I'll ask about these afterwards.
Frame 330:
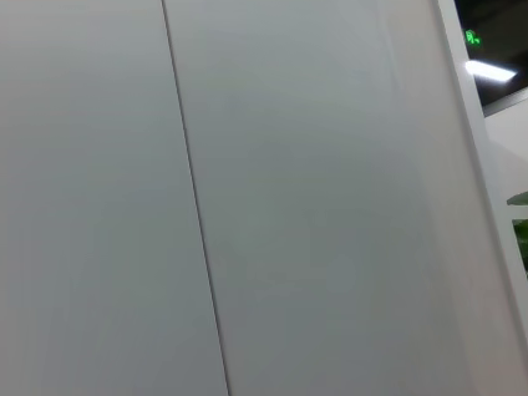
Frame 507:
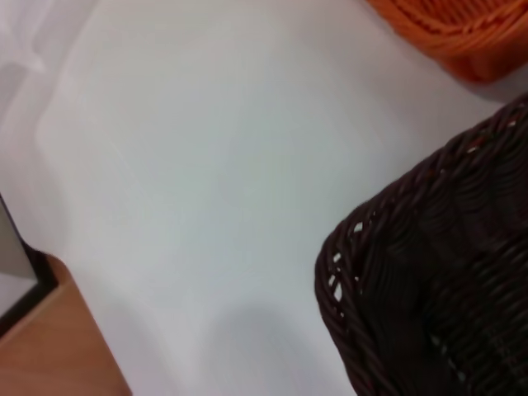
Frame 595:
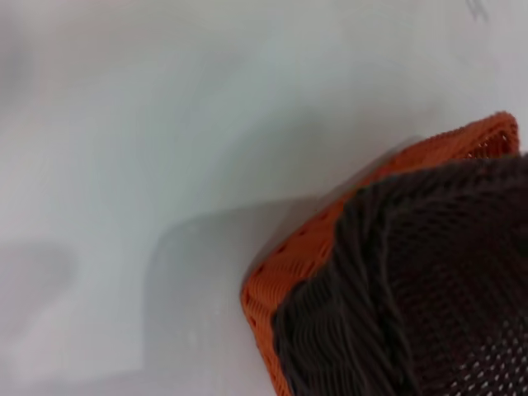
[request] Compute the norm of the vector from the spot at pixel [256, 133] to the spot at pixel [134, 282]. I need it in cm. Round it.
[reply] 13 cm
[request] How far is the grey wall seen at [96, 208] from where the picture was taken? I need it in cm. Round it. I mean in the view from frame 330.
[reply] 69 cm
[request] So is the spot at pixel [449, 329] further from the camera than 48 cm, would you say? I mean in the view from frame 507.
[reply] nope
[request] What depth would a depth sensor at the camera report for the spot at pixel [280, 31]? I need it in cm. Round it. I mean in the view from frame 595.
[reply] 35 cm
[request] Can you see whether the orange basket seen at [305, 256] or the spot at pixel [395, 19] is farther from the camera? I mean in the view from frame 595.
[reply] the spot at pixel [395, 19]
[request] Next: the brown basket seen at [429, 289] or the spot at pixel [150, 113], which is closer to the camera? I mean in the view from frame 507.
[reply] the brown basket seen at [429, 289]
